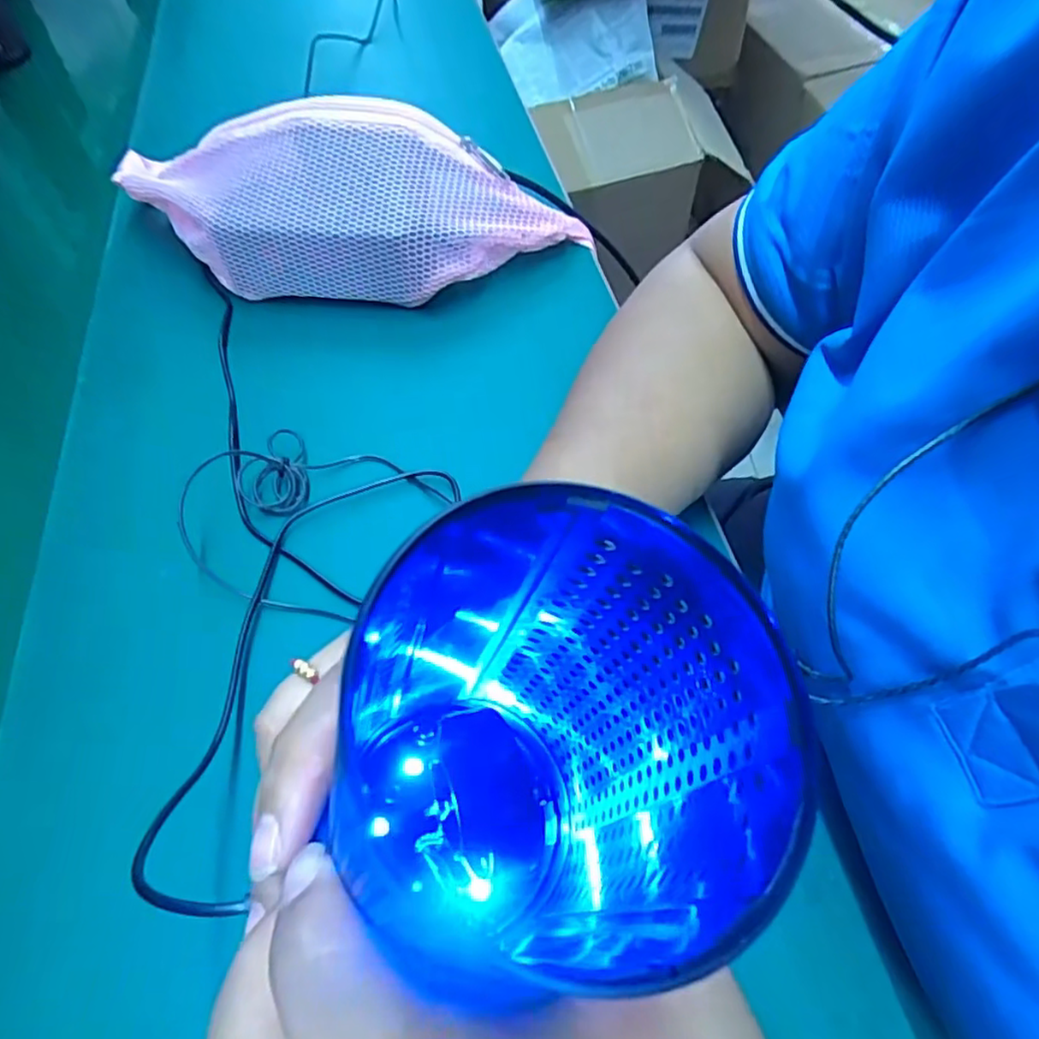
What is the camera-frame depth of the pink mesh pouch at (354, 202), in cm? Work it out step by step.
Edge pixels: (135, 199), (567, 214)
Physical size across the line of sight ≈ 28.9 cm
Size in the image = √((567 - 135)² + (214 - 199)²) = 432 px
Focal length ≈ 660 px
Distance from the camera = focal length × physical size / size in the image = 660 × 28.9 / 432 = 44.2 cm
